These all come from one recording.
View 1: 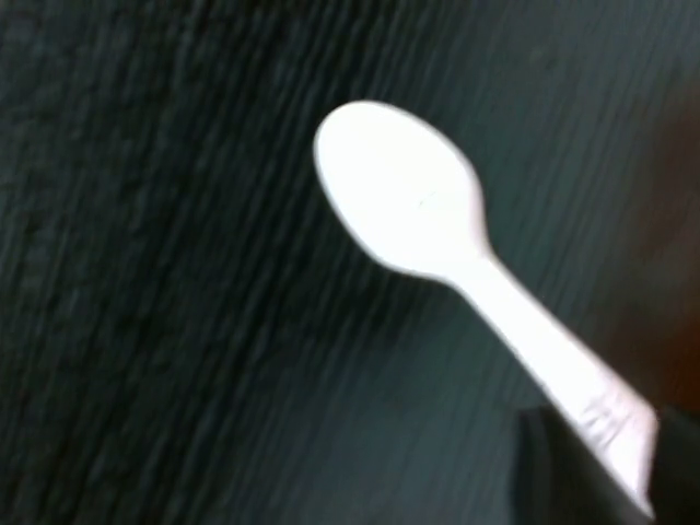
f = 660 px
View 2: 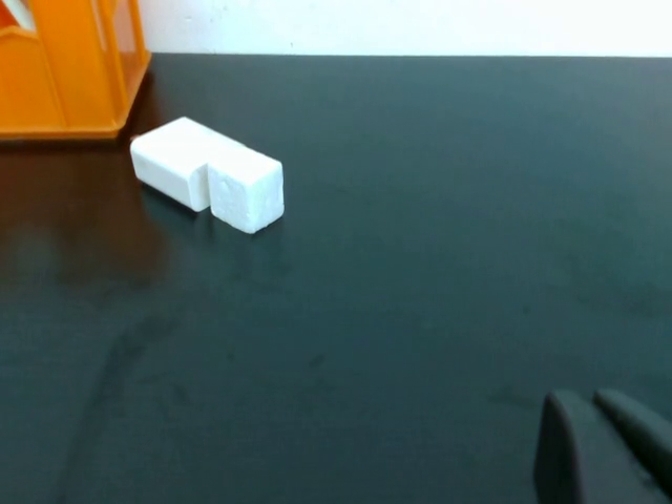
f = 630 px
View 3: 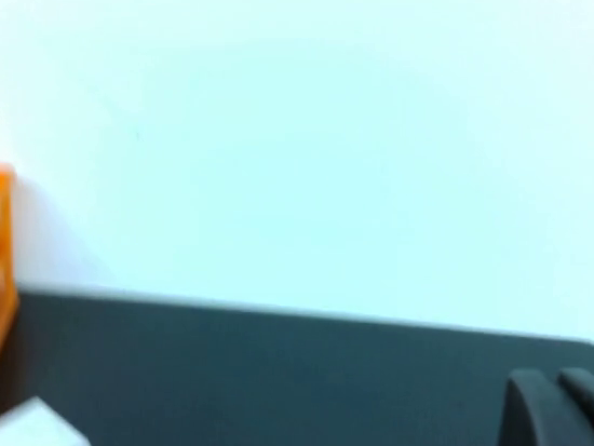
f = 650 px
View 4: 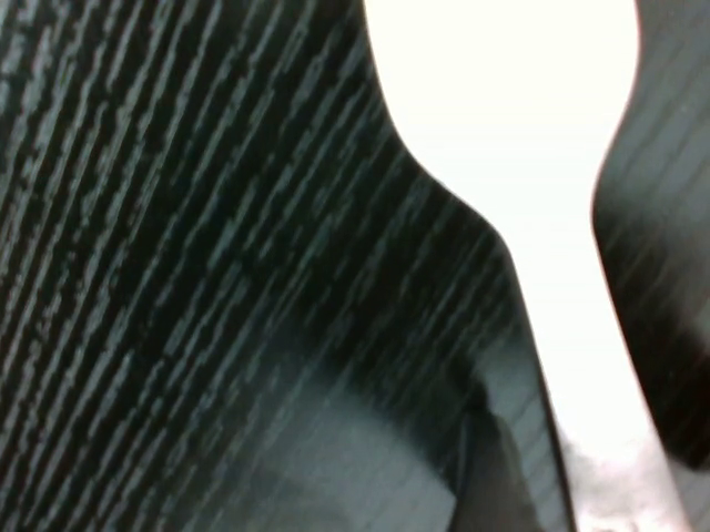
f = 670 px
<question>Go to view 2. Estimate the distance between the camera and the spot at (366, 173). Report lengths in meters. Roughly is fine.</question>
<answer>approximately 0.41 m</answer>
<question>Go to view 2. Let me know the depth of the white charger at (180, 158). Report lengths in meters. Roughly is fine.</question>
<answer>approximately 0.37 m</answer>
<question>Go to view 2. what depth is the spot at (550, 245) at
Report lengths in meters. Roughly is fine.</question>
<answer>approximately 0.36 m</answer>
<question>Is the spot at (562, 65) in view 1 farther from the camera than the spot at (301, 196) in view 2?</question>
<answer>no</answer>
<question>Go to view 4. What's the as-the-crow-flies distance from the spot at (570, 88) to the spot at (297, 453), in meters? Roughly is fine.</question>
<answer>approximately 0.08 m</answer>
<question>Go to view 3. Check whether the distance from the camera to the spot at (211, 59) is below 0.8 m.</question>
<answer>yes</answer>
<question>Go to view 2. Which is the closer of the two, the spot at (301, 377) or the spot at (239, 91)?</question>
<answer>the spot at (301, 377)</answer>
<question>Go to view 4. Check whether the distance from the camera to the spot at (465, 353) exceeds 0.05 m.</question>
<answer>yes</answer>
